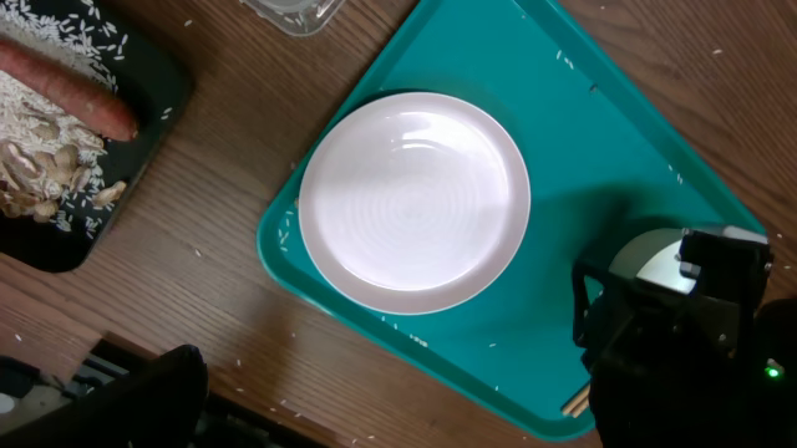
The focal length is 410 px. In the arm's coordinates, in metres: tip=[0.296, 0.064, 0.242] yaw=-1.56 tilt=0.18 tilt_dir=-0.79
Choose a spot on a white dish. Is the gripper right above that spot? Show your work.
White dish: at (416, 192)
Where the gripper would land: (360, 168)
Offset right in the image ~ 0.046 m
Offset up in the image ~ -0.020 m
Image right, in the arm's axes = (cos(yaw), sin(yaw)) = (cos(-1.56), sin(-1.56)) = (0.011, -1.000)
Image up, in the arm's axes = (-sin(yaw), cos(yaw)) = (1.000, 0.011)
Move = offset right * image right + offset up * image up = 0.046 * (0.011, -1.000) + (-0.020) * (1.000, 0.011) = (-0.019, -0.046) m
New position = tip + move = (0.296, 0.064) + (-0.019, -0.046) = (0.277, 0.018) m
Length of the move = sqrt((-0.019)**2 + (-0.046)**2) = 0.050 m
Lined up (within 0.02 m)? 0.050 >= 0.02, so no
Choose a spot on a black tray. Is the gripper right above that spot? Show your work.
Black tray: at (153, 81)
Where the gripper would land: (360, 168)
Offset right in the image ~ -0.144 m
Offset up in the image ~ 0.065 m
Image right, in the arm's axes = (cos(yaw), sin(yaw)) = (cos(-1.56), sin(-1.56)) = (0.011, -1.000)
Image up, in the arm's axes = (-sin(yaw), cos(yaw)) = (1.000, 0.011)
Move = offset right * image right + offset up * image up = -0.144 * (0.011, -1.000) + 0.065 * (1.000, 0.011) = (0.063, 0.145) m
New position = tip + move = (0.296, 0.064) + (0.063, 0.145) = (0.359, 0.209) m
Length of the move = sqrt(0.063**2 + 0.145**2) = 0.158 m
Lined up (within 0.02 m)? 0.158 >= 0.02, so no
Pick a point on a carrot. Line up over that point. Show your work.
Carrot: at (79, 95)
Where the gripper would land: (360, 168)
Offset right in the image ~ -0.181 m
Offset up in the image ~ 0.055 m
Image right, in the arm's axes = (cos(yaw), sin(yaw)) = (cos(-1.56), sin(-1.56)) = (0.011, -1.000)
Image up, in the arm's axes = (-sin(yaw), cos(yaw)) = (1.000, 0.011)
Move = offset right * image right + offset up * image up = -0.181 * (0.011, -1.000) + 0.055 * (1.000, 0.011) = (0.053, 0.182) m
New position = tip + move = (0.296, 0.064) + (0.053, 0.182) = (0.349, 0.246) m
Length of the move = sqrt(0.053**2 + 0.182**2) = 0.190 m
Lined up before the move (within 0.02 m)? 0.190 >= 0.02, so no
